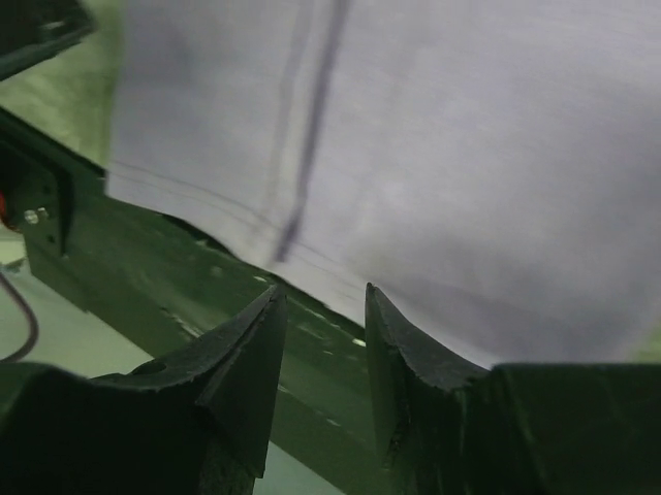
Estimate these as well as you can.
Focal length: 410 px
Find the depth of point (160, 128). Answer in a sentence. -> Along the camera's viewing axis, point (160, 128) is 210 mm out.
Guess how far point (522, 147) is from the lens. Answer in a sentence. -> From the lens, point (522, 147) is about 139 mm away.
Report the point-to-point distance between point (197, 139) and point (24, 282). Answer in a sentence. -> As the crow flies, point (197, 139) to point (24, 282) is 257 mm.
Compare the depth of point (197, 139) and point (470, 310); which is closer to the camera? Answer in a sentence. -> Of point (470, 310) and point (197, 139), the one nearer the lens is point (470, 310).
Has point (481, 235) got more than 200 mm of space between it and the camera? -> No
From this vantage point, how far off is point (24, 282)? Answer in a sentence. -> The camera is separated from point (24, 282) by 342 mm.
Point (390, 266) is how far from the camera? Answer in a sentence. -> In this image, the depth of point (390, 266) is roughly 181 mm.
